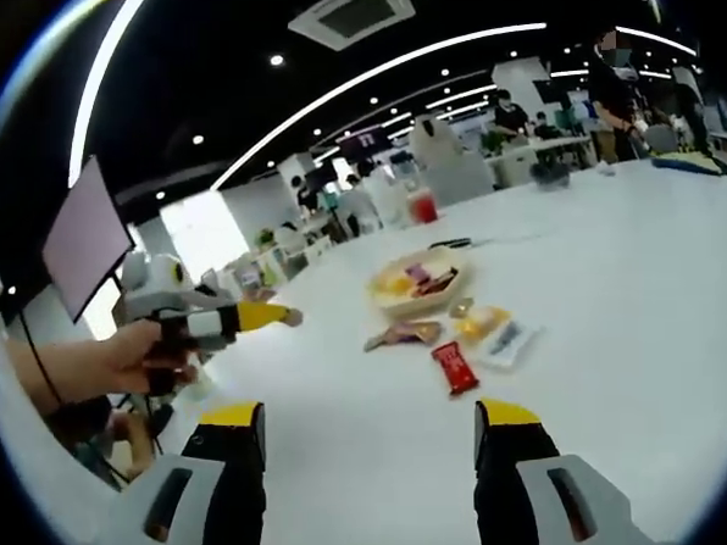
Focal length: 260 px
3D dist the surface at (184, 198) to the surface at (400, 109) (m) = 5.0
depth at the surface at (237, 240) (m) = 5.1
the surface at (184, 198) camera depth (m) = 4.2
